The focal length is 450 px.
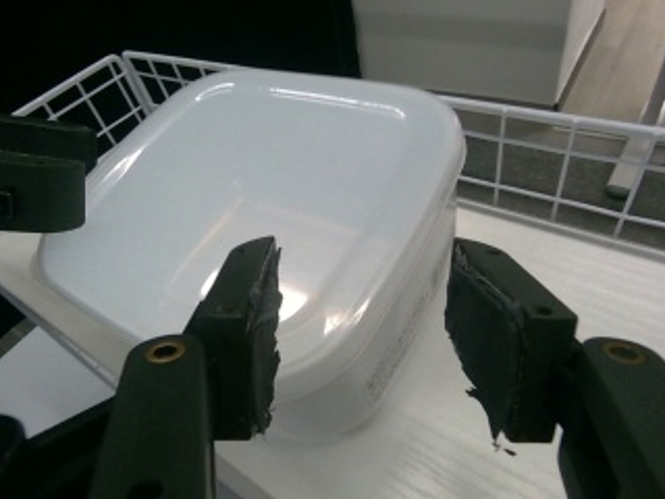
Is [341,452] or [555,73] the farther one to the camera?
[555,73]

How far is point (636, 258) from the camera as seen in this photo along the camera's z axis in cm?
17.9

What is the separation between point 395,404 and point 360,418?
1.4cm

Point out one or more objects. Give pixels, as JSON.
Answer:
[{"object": "container", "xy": [291, 177]}]

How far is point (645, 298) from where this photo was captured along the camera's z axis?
0.168m

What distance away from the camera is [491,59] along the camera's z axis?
1.571m

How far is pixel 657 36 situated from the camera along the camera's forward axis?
180.2 cm

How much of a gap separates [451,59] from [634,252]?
165.0 centimetres

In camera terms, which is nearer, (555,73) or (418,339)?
(418,339)

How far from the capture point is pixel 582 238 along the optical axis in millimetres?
190

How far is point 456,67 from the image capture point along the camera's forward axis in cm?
166.0

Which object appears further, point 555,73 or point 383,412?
point 555,73

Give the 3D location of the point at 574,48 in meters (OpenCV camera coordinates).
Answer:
(0.853, -0.708, 1.596)

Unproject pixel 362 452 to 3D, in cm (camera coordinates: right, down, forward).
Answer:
(1.0, 6.6, 14.6)

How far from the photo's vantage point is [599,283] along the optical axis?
0.175 metres

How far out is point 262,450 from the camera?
152mm

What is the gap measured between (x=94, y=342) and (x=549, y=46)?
1.632 m

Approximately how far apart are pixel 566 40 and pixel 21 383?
63.86 inches
